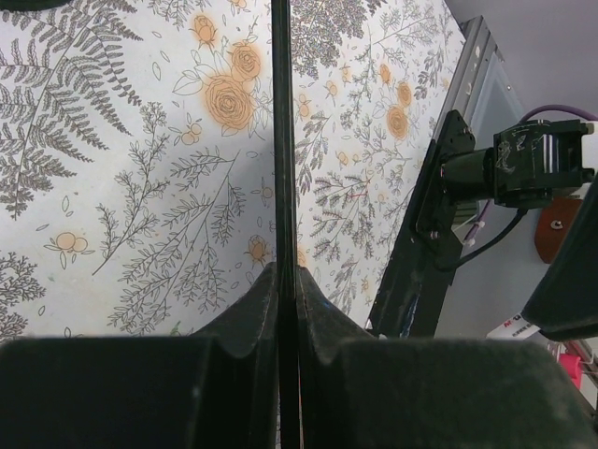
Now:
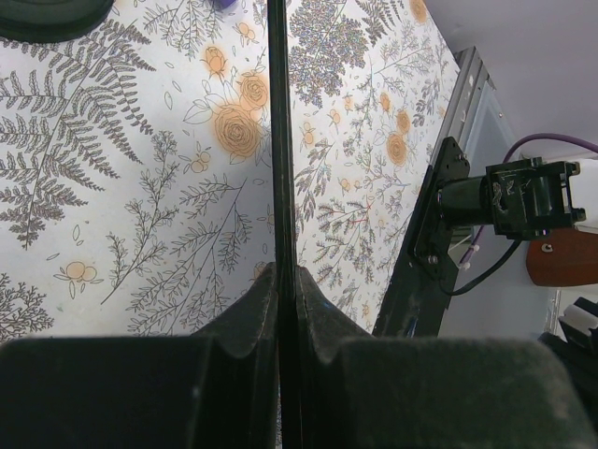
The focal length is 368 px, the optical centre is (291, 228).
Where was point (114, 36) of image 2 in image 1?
[98, 5]
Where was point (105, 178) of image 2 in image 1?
[93, 149]
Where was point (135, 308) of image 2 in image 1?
[128, 279]
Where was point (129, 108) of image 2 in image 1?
[116, 79]
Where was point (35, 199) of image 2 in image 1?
[23, 170]
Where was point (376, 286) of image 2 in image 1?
[375, 261]
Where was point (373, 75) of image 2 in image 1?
[372, 45]
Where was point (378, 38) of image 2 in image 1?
[378, 7]
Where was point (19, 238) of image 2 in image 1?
[7, 208]
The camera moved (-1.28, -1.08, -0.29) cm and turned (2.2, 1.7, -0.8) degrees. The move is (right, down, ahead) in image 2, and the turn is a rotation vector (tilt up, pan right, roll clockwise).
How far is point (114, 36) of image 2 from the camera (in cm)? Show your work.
In image 1: (98, 5)
Lens distortion: small
With the camera's turn undone = (98, 5) rotated by (-2.2, -1.7, 0.8) degrees = (91, 18)
Shift in x = 91 - 114 = -23 px
Pixels from centre = 91 - 291 = -200 px
Depth = (focal length × move right - pixels from centre × move ahead) / shift = (368 × (-1.28) - (-200) × (-0.29)) / (-23) = (-471.04 - 58) / (-23) = -529.04 / (-23) = 23.0 cm
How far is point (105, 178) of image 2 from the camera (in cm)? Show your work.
In image 1: (93, 149)
Lens distortion: small
With the camera's turn undone = (93, 149) rotated by (-2.2, -1.7, 0.8) degrees = (81, 160)
Shift in x = 81 - 105 = -24 px
Pixels from centre = 81 - 291 = -210 px
Depth = (focal length × move right - pixels from centre × move ahead) / shift = (368 × (-1.28) - (-210) × (-0.29)) / (-24) = (-471.04 - 60.9) / (-24) = -531.94 / (-24) = 22.2 cm
